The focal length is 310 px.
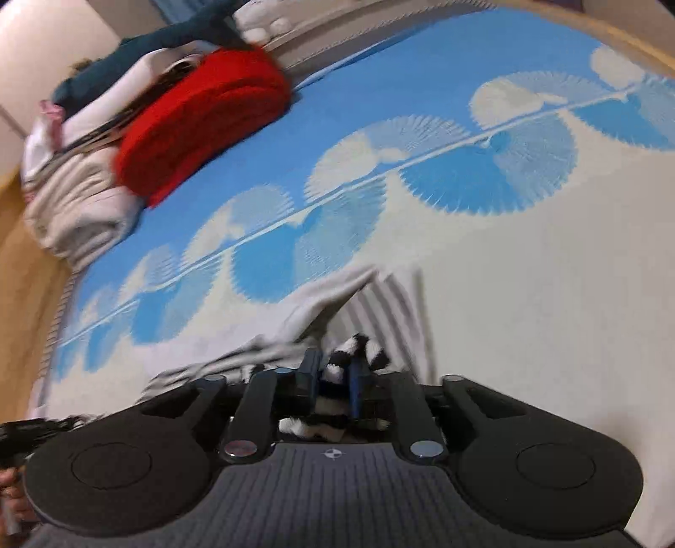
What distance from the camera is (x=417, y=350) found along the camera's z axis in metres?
0.28

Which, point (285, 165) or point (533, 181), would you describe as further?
point (285, 165)

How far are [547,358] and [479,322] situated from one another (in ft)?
0.24

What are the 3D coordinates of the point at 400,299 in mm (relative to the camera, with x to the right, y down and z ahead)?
(64, 16, 308)

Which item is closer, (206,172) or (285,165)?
(285,165)

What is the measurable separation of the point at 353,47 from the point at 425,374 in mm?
1076

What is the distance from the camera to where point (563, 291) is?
0.23 m

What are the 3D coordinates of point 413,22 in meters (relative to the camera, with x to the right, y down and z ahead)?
(0.273, -0.914, 0.804)

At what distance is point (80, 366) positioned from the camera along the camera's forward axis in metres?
0.65

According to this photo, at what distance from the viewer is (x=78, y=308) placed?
871 mm

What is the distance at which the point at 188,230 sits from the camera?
2.206 ft

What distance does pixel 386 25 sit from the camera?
0.89m

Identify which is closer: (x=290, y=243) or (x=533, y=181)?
(x=533, y=181)

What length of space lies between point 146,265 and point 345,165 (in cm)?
55.9

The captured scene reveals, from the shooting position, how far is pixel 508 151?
349mm

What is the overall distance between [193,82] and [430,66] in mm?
616

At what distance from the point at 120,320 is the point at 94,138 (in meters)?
0.65

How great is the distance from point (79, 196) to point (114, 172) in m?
0.19

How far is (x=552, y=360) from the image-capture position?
0.21 meters

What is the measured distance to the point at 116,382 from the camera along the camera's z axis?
20.00 inches

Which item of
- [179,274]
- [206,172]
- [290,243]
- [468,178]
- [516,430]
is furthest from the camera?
[206,172]

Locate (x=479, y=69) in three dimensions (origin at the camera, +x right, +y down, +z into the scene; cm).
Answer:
(29.0, -43.2, 48.2)

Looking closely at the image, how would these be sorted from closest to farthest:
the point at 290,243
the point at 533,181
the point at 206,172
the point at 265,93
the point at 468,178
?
the point at 533,181
the point at 468,178
the point at 290,243
the point at 265,93
the point at 206,172
